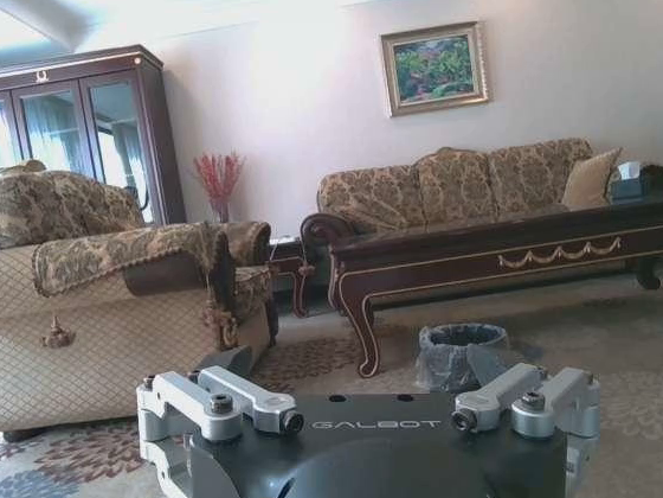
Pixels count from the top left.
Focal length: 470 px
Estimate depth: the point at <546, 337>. Approximately 187.9 centimetres.
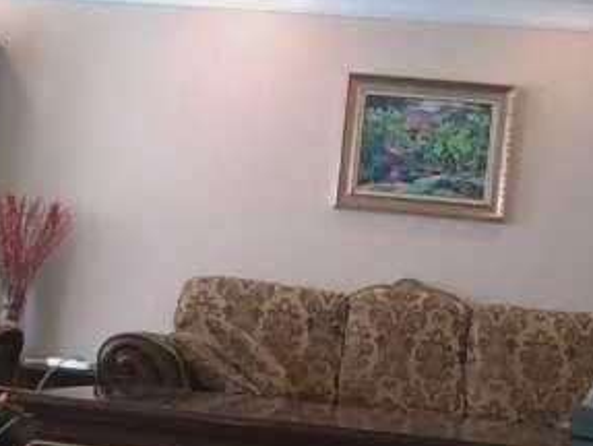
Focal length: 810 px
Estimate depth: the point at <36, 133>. Approximately 400.3 centimetres.
